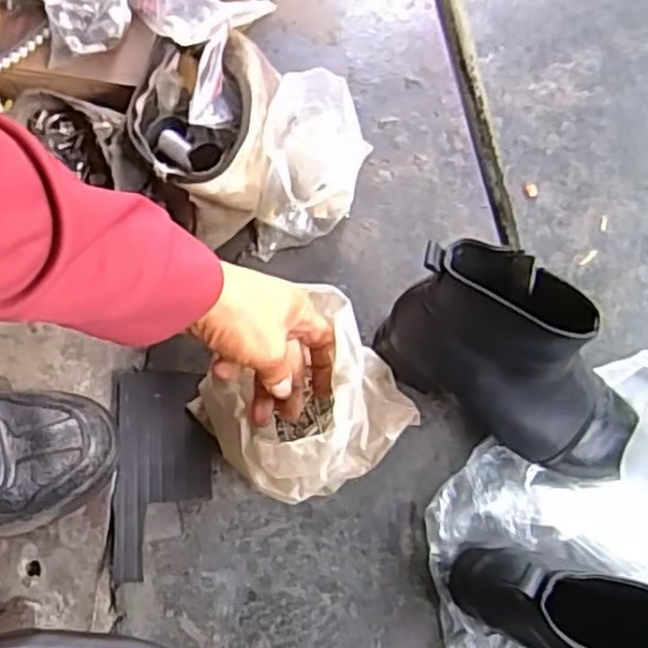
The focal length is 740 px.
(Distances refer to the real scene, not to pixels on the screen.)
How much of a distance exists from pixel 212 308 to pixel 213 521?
202 mm

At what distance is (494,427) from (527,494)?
0.182ft

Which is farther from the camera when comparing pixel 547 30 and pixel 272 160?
pixel 547 30

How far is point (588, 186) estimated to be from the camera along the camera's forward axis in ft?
2.173

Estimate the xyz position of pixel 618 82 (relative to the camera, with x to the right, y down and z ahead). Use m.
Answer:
(0.259, -0.212, 0.689)

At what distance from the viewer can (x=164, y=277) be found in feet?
1.306

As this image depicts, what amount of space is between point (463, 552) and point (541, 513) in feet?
0.214

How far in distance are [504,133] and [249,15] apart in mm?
247

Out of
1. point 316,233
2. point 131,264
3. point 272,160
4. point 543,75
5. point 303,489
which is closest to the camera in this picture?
point 131,264

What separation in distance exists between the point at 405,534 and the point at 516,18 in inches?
18.37

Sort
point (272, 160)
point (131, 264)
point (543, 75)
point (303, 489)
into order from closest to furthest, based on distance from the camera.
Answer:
1. point (131, 264)
2. point (303, 489)
3. point (272, 160)
4. point (543, 75)

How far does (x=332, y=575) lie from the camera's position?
55.9cm

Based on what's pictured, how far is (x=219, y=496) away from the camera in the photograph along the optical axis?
564mm

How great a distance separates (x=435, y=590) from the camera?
0.561 meters

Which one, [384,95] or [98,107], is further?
[384,95]

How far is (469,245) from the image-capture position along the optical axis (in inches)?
19.40

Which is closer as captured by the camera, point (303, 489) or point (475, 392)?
point (303, 489)

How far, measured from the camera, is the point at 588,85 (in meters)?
0.687

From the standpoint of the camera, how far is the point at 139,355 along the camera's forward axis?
59.1cm

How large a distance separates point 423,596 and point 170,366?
0.265 meters

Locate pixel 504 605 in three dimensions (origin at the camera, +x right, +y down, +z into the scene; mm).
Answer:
(123, 193, 507)

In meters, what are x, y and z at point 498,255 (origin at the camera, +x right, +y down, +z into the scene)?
(0.114, -0.045, 0.499)

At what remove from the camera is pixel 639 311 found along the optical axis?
2.087 feet
